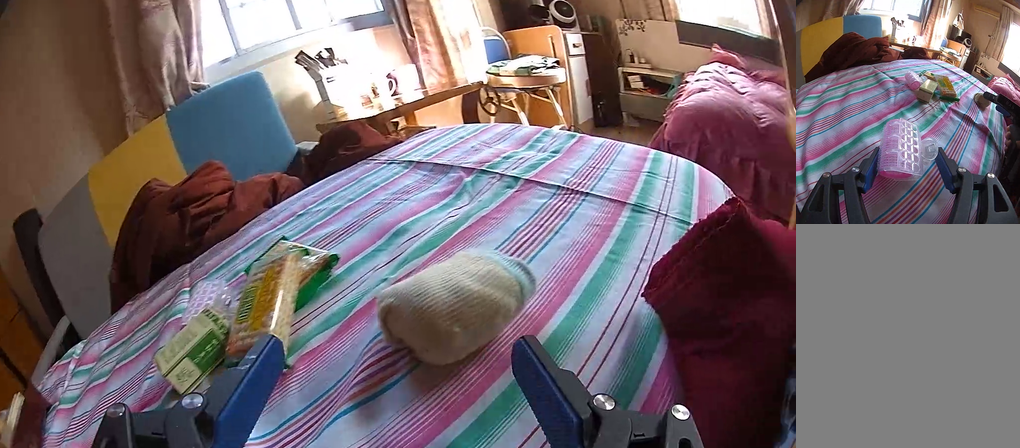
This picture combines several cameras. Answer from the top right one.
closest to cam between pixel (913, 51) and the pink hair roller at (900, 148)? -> the pink hair roller at (900, 148)
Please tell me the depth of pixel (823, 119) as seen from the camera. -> 14.7 cm
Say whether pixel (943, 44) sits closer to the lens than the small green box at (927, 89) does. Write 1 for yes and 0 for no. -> 0
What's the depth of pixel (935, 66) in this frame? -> 51.2 cm
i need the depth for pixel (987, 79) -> 189.0 cm
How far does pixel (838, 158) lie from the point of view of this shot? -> 10.8 cm
